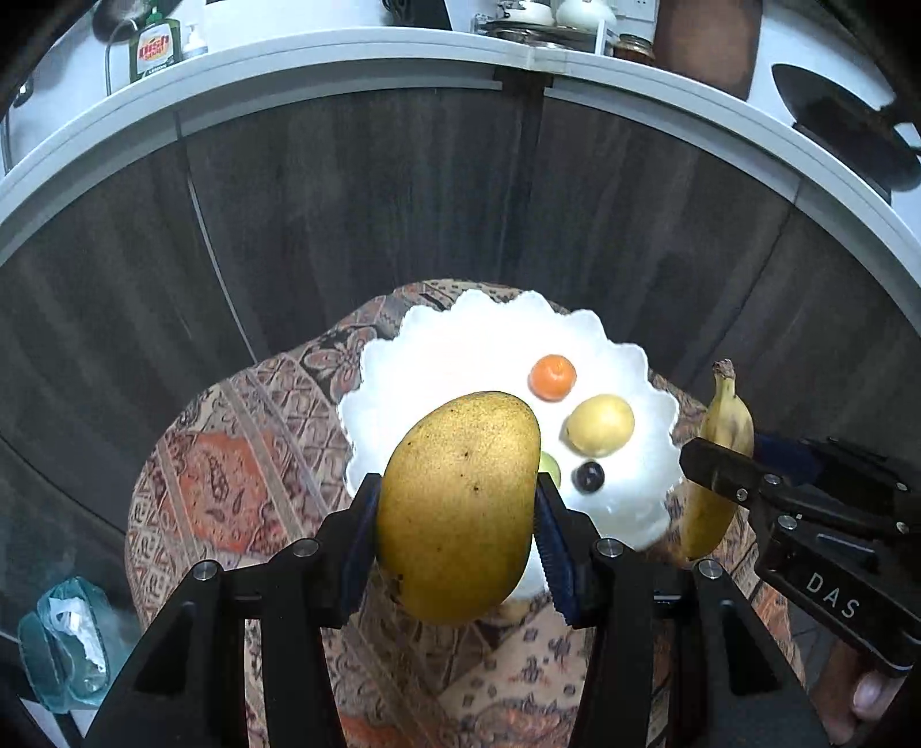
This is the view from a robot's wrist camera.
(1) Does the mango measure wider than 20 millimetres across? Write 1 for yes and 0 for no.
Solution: 1
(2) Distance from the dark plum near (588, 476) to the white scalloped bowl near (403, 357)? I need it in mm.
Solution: around 193 millimetres
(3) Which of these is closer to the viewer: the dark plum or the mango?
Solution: the mango
